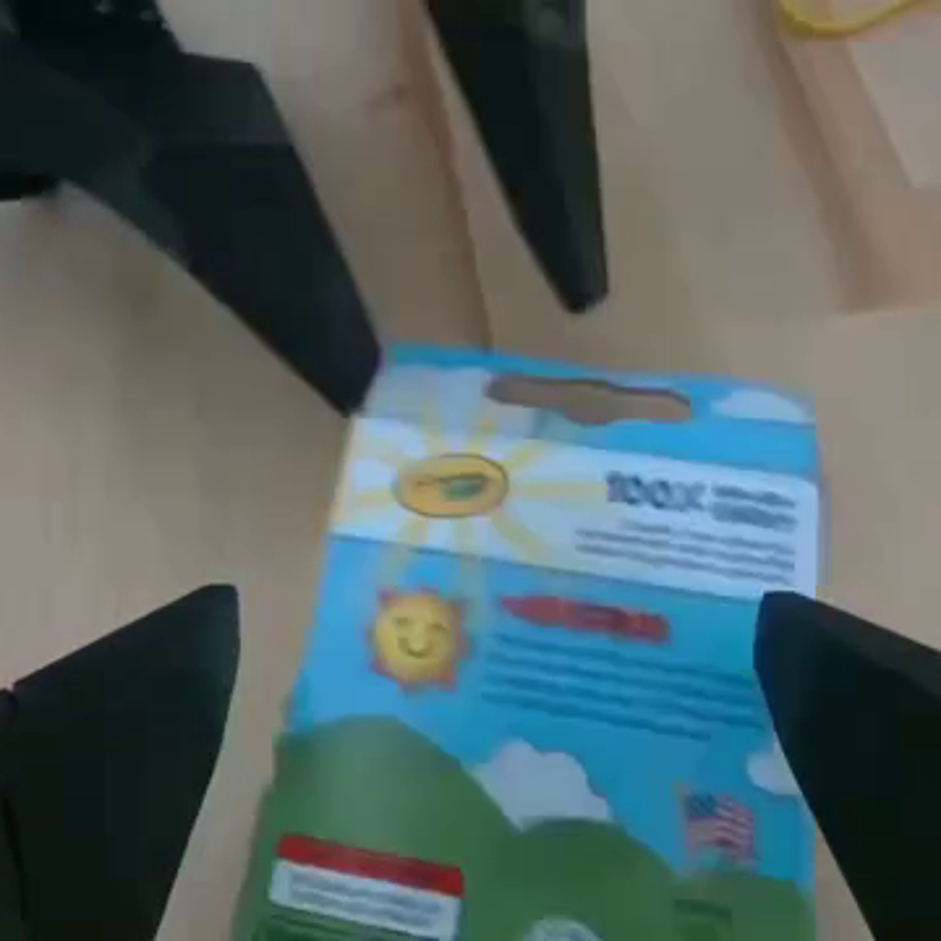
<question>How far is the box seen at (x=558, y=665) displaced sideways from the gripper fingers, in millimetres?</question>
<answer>right 7 mm</answer>
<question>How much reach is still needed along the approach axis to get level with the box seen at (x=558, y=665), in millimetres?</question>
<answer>8 mm</answer>
